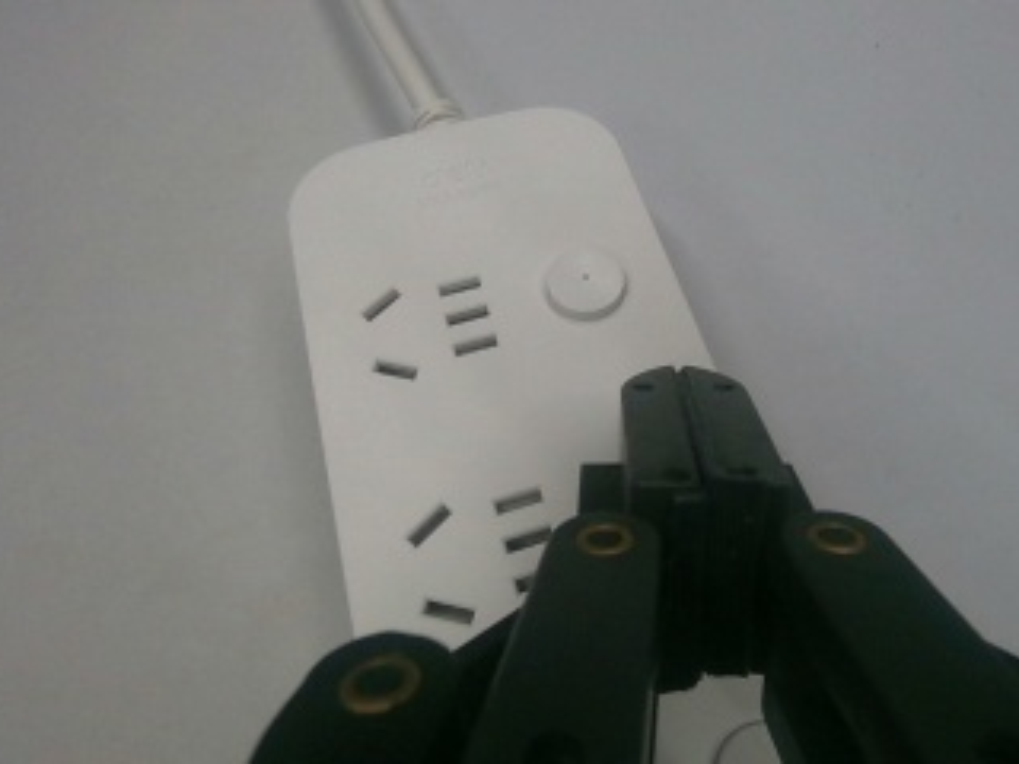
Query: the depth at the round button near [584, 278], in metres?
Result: 0.127
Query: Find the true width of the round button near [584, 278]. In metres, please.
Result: 0.014
